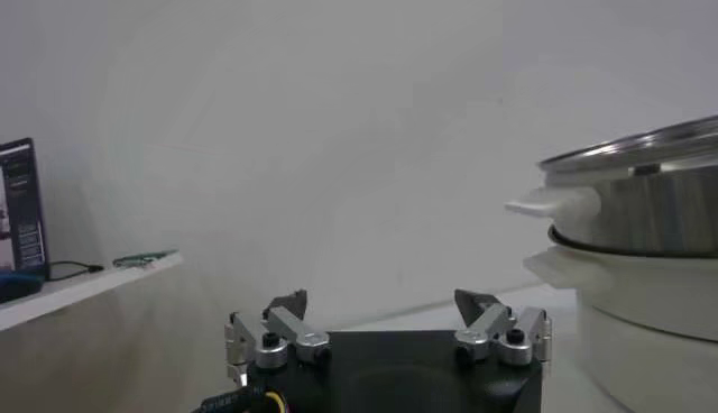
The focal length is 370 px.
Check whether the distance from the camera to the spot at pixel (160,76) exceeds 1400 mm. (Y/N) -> N.
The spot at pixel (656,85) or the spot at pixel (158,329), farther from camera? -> The spot at pixel (158,329).
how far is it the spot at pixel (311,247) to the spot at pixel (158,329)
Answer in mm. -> Roughly 339 mm.
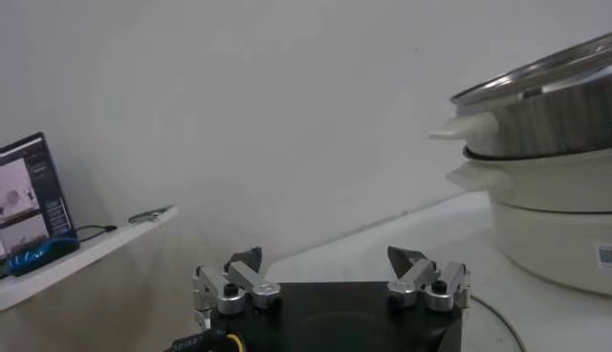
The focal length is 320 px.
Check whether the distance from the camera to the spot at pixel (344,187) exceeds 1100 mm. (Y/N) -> N.
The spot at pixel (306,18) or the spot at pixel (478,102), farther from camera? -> The spot at pixel (306,18).
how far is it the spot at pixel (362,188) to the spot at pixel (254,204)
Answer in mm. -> Roughly 246 mm.
